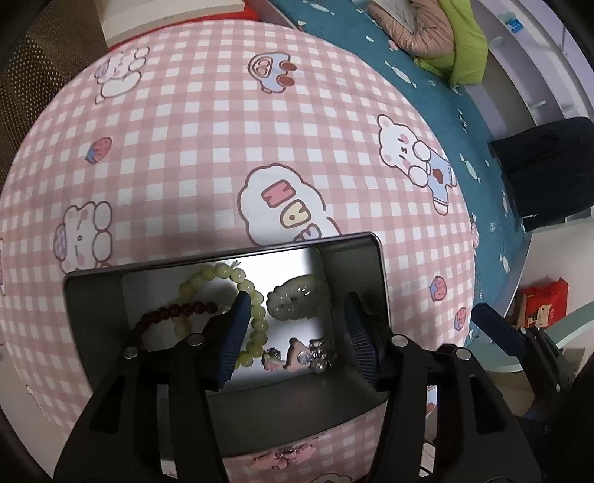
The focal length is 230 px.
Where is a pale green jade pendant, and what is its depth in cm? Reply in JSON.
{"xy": [297, 302], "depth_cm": 15.0}
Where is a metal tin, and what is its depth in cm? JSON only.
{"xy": [371, 282], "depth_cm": 10.8}
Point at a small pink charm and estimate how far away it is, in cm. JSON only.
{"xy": [297, 359], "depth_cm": 14.7}
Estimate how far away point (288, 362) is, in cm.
14.5
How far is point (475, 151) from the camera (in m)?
0.814
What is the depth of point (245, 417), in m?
0.098
